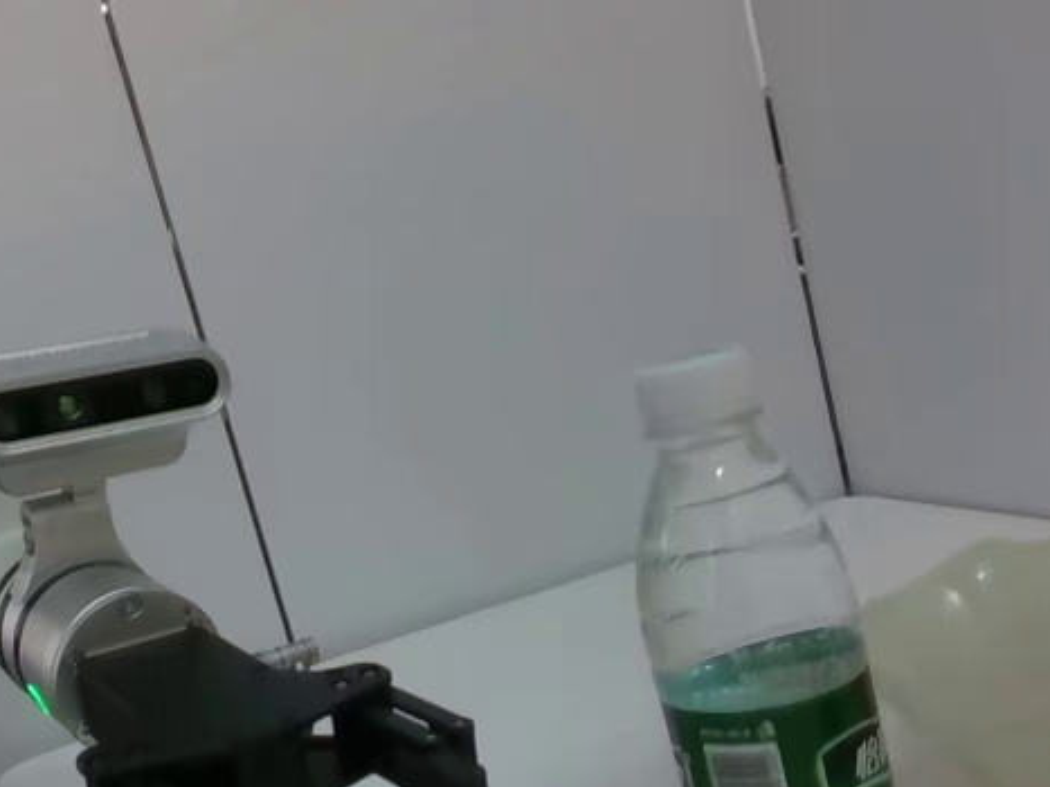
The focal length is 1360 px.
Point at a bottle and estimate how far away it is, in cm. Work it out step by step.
Pixel: (743, 585)
Endpoints: (657, 686), (861, 639)
Span in pixels = √((861 − 657)² + (686 − 639)²) = 209 px
Actual span ≈ 5.7 cm
Depth = focal length × actual span / span in pixels = 1360 × 5.7 / 209 = 37.1 cm
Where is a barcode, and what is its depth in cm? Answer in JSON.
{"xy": [747, 781], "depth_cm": 38.1}
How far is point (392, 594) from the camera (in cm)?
88.9
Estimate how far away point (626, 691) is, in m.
0.67
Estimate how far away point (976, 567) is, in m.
0.53
